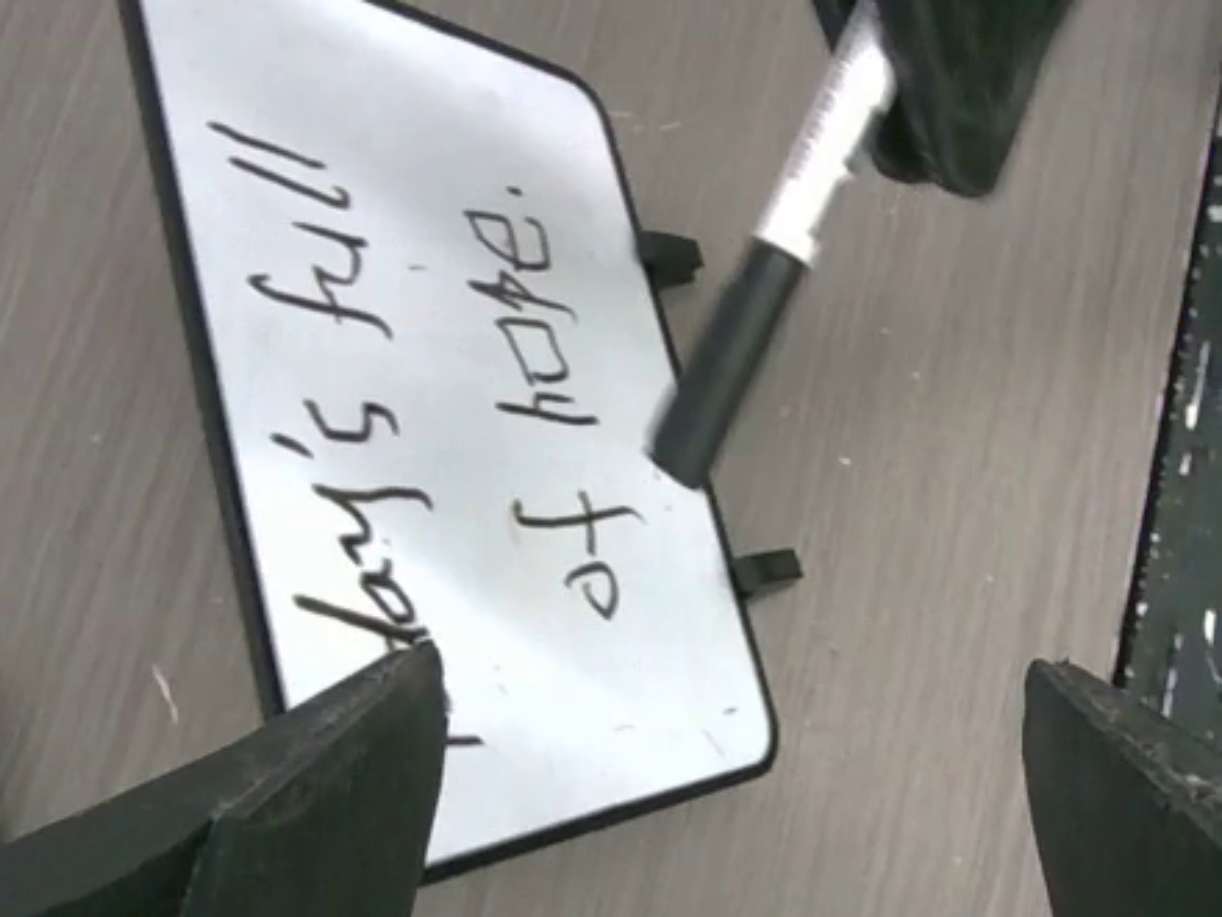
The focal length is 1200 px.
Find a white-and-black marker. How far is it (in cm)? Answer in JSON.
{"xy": [859, 84], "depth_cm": 19.6}
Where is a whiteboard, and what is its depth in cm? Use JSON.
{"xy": [426, 332], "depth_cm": 38.9}
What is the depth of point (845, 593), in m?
0.502
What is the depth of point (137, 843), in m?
0.086
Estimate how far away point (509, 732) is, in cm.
36.2
